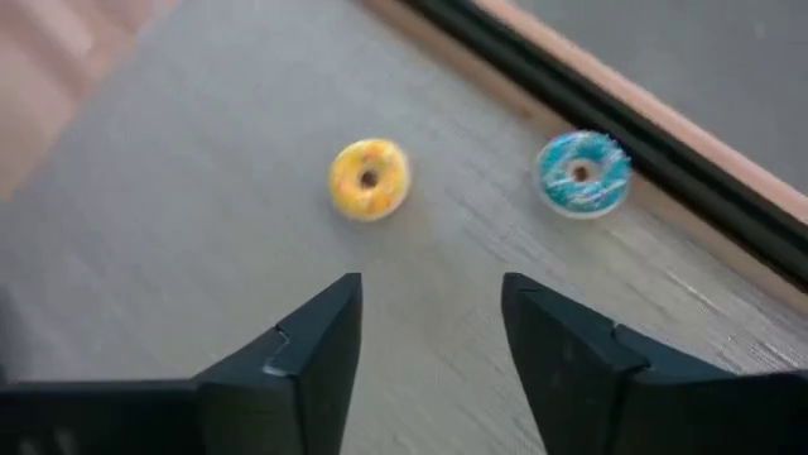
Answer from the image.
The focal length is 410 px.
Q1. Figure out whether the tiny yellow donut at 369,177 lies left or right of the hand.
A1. Left, judging by the image.

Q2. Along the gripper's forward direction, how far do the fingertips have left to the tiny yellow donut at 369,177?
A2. 15.0 cm forward.

